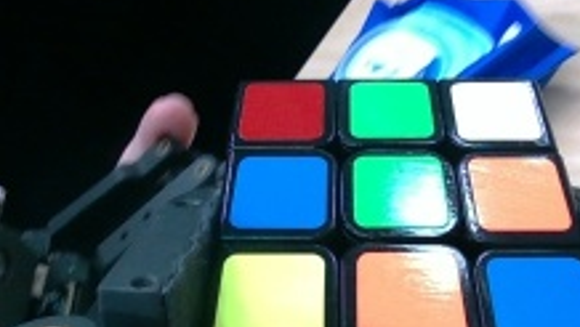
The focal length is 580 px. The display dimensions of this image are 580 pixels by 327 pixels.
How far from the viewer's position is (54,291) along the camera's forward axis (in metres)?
0.184

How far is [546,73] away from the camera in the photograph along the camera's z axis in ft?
0.905

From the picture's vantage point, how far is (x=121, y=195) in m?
0.203

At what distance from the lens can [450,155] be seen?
0.102m

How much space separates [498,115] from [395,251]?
4.1 centimetres

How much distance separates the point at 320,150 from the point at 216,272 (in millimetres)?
30

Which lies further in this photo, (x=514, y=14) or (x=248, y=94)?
(x=514, y=14)

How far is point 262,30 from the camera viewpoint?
3.960 ft

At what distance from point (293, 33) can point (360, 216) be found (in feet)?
3.853

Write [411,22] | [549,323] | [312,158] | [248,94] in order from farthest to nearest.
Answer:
1. [411,22]
2. [248,94]
3. [312,158]
4. [549,323]

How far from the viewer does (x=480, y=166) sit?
98 mm

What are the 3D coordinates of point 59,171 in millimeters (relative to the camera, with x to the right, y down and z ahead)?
(-426, 17, 1123)

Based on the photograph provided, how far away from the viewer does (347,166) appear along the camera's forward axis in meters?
0.100

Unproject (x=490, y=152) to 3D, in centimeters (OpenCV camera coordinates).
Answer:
(3.6, -0.2, 10.1)

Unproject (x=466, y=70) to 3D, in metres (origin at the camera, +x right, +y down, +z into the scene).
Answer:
(0.090, -0.047, 0.290)

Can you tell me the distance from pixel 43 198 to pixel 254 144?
43.67 inches

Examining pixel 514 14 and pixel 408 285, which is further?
pixel 514 14

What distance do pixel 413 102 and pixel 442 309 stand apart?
0.049 meters

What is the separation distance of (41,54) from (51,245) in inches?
38.08

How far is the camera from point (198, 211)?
9.1cm

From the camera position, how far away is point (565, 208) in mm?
90

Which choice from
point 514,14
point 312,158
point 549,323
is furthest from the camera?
point 514,14

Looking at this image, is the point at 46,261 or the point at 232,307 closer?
the point at 232,307
